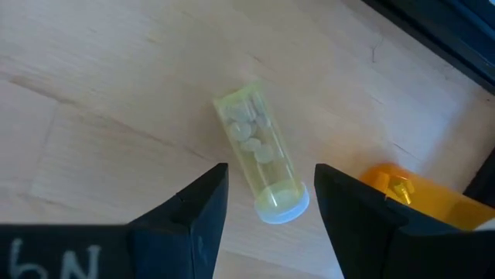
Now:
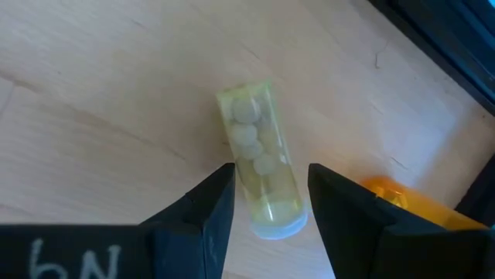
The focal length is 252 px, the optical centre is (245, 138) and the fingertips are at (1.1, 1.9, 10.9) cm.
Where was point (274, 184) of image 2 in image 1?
[275, 176]
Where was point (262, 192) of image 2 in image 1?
[264, 184]
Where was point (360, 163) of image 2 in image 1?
[364, 152]
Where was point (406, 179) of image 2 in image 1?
[410, 164]
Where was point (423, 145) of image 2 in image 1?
[426, 131]
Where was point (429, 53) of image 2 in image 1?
[426, 43]
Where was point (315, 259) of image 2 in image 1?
[322, 242]
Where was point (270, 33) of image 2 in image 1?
[268, 38]
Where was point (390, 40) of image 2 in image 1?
[386, 34]
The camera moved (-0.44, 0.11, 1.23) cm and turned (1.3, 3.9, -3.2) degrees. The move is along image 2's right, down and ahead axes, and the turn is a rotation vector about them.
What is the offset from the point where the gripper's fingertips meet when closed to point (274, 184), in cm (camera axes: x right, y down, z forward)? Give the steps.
Same point in image 1: (275, 176)
Lens distortion: small, but there's too little parallax to triangulate reliably
Estimated depth: about 11.1 cm
Right of the camera = (x - centre x) * depth / focal length = (274 - 245) * 11.1 / 252 = 1.3 cm
Down from the camera = (y - centre y) * depth / focal length = (184 - 138) * 11.1 / 252 = 2.0 cm
From the fingertips = (right, down, depth) - fingertips = (1.3, 2.0, 11.1) - (1.1, 1.9, 10.9) = (0.2, 0.1, 0.2) cm
Is that point where the fingertips would close? yes
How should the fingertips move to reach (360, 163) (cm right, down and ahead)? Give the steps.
Same point in image 1: (364, 152)
Lens distortion: small
With the camera's turn undone = (364, 152) rotated by (-1.3, -3.9, 3.2) degrees = (343, 163)
Shift in x = 343 - 360 = -17 px
Pixels from centre = 343 - 245 = 98 px
Depth = (focal length * move right - pixels from centre * move ahead) / shift = (252 * (-0.44) - 98 * 1.23) / (-17) = (-110.88 - 120.54) / (-17) = -231.42 / (-17) = 13.6 cm
Right of the camera = (x - centre x) * depth / focal length = (360 - 245) * 13.6 / 252 = 6.2 cm
Down from the camera = (y - centre y) * depth / focal length = (163 - 138) * 13.6 / 252 = 1.3 cm
From the fingertips = (right, down, depth) - fingertips = (6.2, 1.3, 13.6) - (1.1, 1.9, 10.9) = (5.1, -0.6, 2.7) cm
Is that point where the fingertips would close? no
